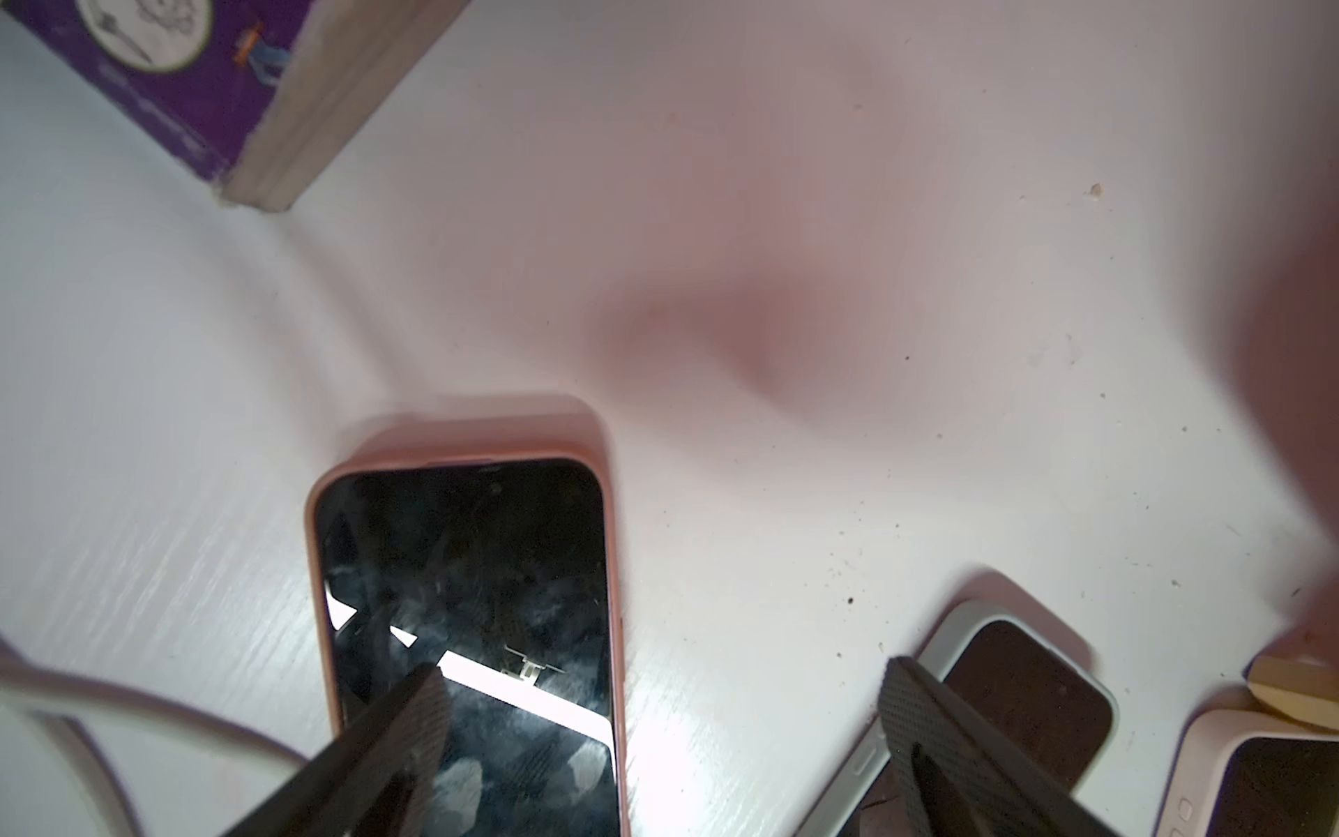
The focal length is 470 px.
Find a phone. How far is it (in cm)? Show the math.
Location: (462, 550)
Edges: (323, 652), (620, 641)
Apparent size = sqrt((620 - 323)^2 + (652 - 641)^2) = 297 px
Real size ≈ 7.5 cm
Distance = focal length * real size / apparent size = 470 * 7.5 / 297 = 11.9 cm
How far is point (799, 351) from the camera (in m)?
0.141
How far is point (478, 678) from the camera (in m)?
0.125
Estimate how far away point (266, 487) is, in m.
0.121
